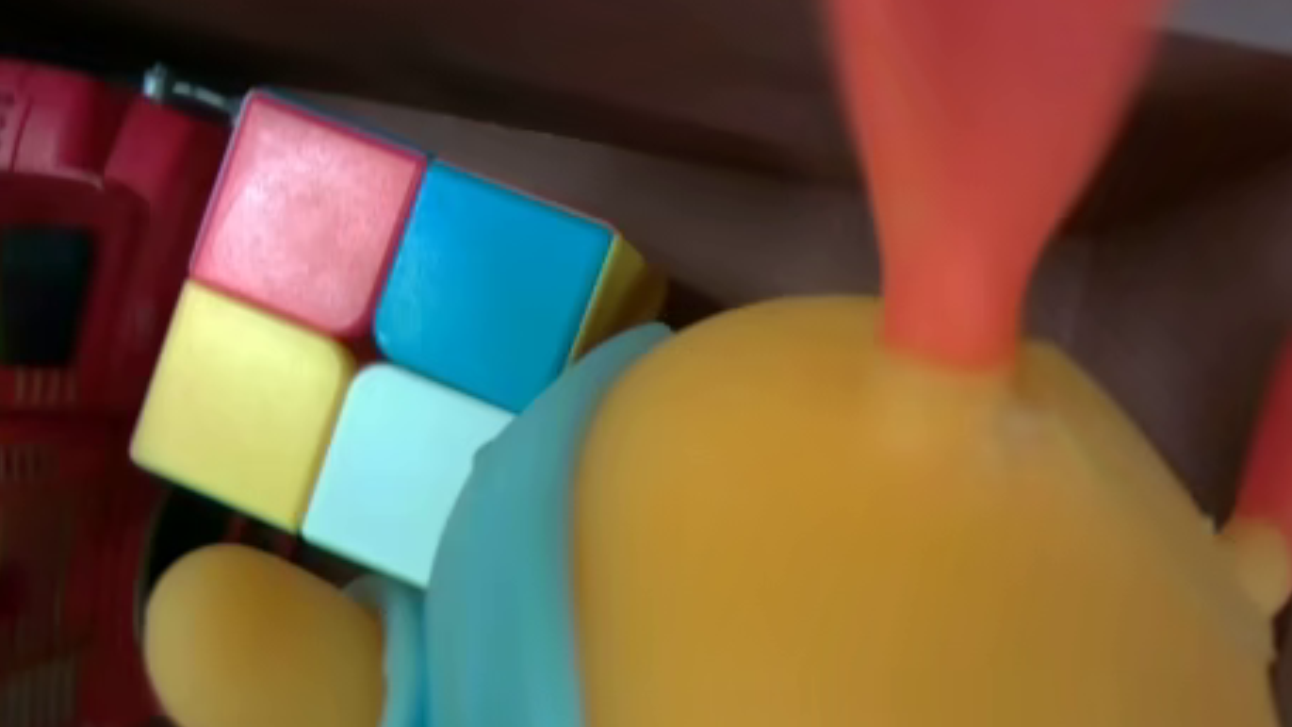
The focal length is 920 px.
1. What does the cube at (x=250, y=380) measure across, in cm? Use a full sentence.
Side to side, the width of the cube at (x=250, y=380) is about 2.3 cm.
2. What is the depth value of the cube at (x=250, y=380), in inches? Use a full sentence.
From the viewpoint of this photo, the cube at (x=250, y=380) is 4.3 in away.
